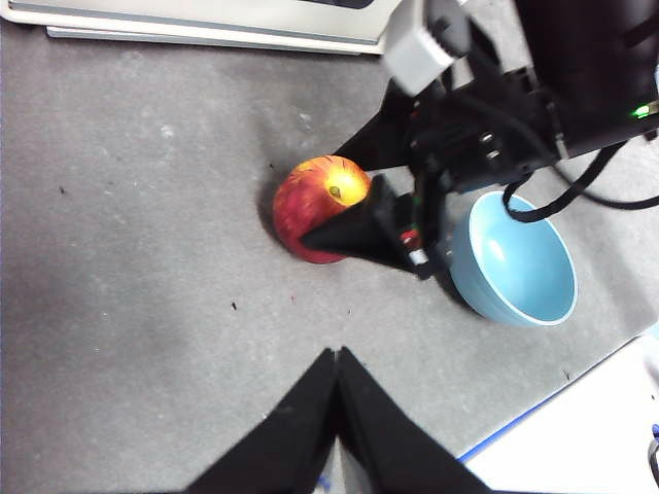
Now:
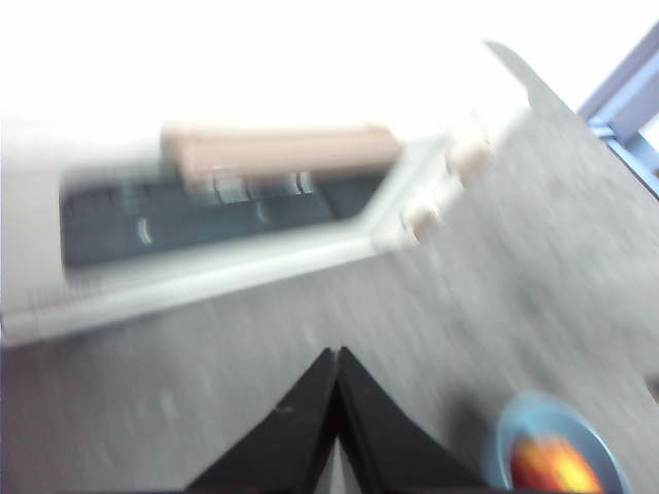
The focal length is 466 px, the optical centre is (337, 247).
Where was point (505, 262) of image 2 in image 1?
hidden
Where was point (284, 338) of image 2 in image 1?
[281, 113]
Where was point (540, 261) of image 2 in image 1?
hidden
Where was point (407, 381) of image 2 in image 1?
[392, 178]
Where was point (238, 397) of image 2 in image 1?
[233, 148]
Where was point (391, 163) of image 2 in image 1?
out of view
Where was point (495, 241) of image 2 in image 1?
hidden
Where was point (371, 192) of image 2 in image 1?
out of view
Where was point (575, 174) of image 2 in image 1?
hidden
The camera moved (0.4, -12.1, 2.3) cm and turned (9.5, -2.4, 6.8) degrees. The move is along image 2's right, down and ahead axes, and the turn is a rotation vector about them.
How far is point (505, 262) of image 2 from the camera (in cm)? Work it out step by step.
Same point in image 1: hidden, so can't triangulate
Depth by eye ≈ 59.1 cm
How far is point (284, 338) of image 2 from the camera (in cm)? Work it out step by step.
Same point in image 1: (281, 113)
Lens distortion: small
Without the rotation = (281, 113) rotated by (-9.5, 2.4, -6.8) degrees = (292, 200)
Parallax in y = 200 − 338 = -138 px
Pixels from centre = 200 − 247 = -47 px
Depth = (focal length × move down − pixels from centre × move ahead) / parallax = (466 × (-12.1) − (-47) × 2.3) / (-138) = (-5638.6 − (-108.1)) / (-138) = -5530.5 / (-138) = 40.1 cm
